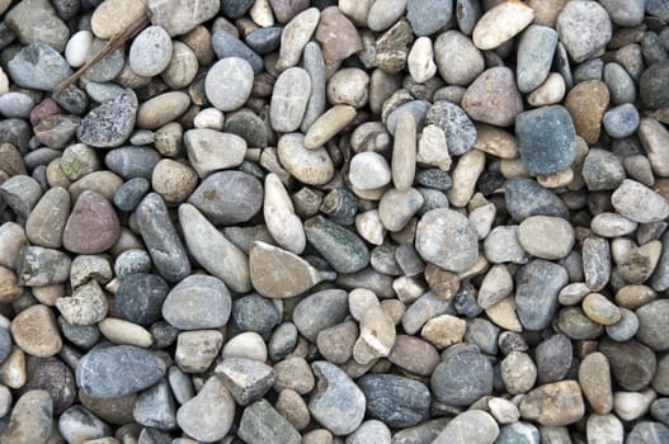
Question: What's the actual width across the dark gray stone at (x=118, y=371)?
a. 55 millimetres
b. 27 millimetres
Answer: b. 27 millimetres

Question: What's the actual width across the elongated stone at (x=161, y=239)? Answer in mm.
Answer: 18 millimetres

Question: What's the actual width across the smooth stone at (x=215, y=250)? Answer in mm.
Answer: 20 millimetres

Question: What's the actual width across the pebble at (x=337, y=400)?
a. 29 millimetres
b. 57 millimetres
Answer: a. 29 millimetres

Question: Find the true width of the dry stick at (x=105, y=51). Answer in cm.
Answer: 0.5 centimetres

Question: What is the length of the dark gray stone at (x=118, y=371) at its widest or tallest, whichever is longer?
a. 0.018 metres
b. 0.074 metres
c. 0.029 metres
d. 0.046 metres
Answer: d. 0.046 metres

